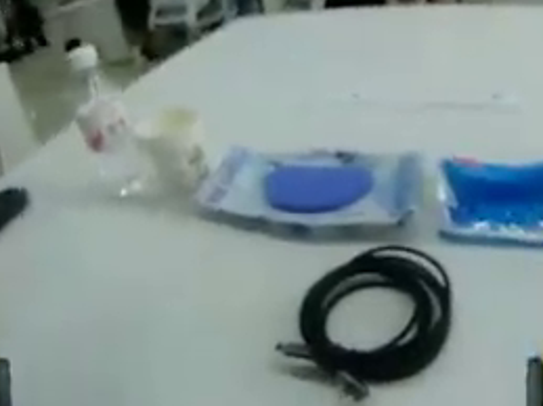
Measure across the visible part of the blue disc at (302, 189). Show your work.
Actual span: about 10.1 cm
Opposite edges: (265, 189), (370, 189)
Apparent span = 370 - 265 = 105 px
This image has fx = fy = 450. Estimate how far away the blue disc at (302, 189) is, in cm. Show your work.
Distance = focal length * actual span / apparent span = 450 * 10.1 / 105 = 43.3 cm
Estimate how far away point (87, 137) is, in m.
0.48
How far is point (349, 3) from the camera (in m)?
2.47
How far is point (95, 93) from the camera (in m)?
0.47
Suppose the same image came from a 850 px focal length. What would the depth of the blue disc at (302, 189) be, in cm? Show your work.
Distance = focal length * actual span / apparent span = 850 * 10.1 / 105 = 81.8 cm
